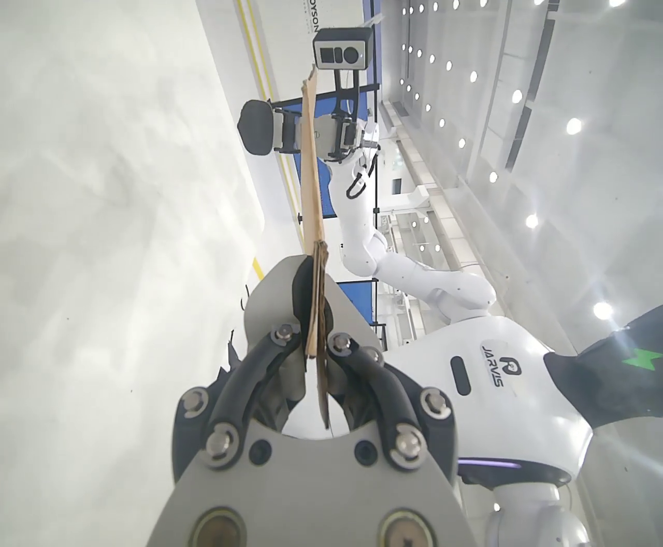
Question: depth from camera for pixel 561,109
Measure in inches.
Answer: 124.5

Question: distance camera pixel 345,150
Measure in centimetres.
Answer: 33.6

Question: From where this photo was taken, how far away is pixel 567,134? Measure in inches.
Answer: 124.4

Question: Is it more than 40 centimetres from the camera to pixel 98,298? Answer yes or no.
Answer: No

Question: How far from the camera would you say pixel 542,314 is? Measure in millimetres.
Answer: 3839

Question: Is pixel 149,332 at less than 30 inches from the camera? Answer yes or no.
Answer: Yes

